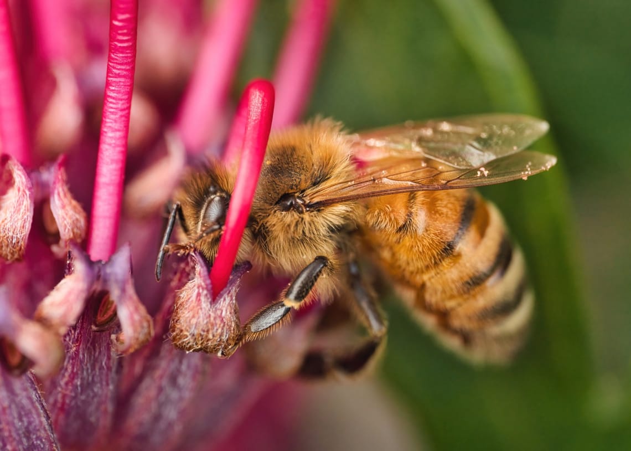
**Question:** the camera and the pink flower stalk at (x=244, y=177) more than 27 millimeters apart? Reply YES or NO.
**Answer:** YES.

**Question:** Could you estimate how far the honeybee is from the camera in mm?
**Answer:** 48

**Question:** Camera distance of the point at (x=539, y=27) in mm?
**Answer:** 55

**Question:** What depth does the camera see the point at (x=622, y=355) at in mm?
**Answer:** 61

